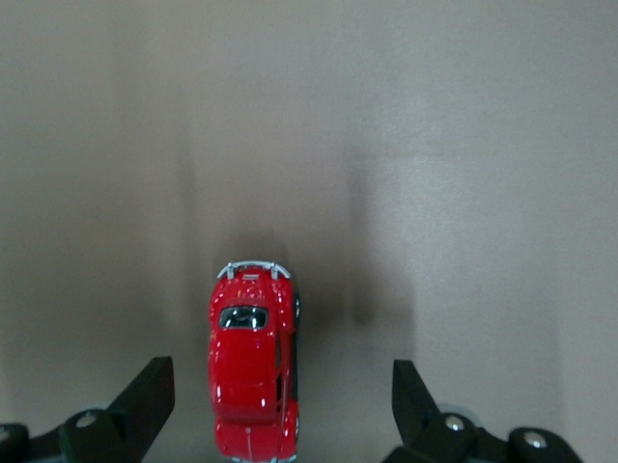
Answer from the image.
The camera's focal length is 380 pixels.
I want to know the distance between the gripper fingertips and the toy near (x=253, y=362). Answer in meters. 0.017m in a straight line.
